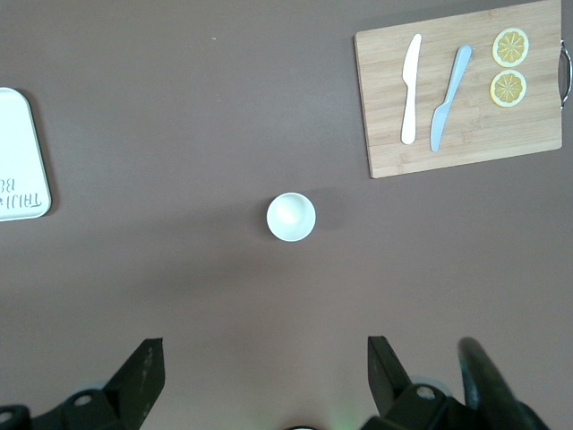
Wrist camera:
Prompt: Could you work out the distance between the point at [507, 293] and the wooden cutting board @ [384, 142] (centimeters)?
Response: ~37.5 centimeters

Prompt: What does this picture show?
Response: It shows a robot gripper's view of a table holding a board with knives and citrus slices, a small round dish and part of a tray.

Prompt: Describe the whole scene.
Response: A plain tabletop is seen from above, with a small round bowl-like object near the middle and part of a tray with lettering at the left edge. At the upper right is a wooden board with two knives and two citrus slices on it. Dark gripper parts show along the bottom edge.

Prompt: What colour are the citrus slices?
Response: The citrus slices are yellow with pale rims.

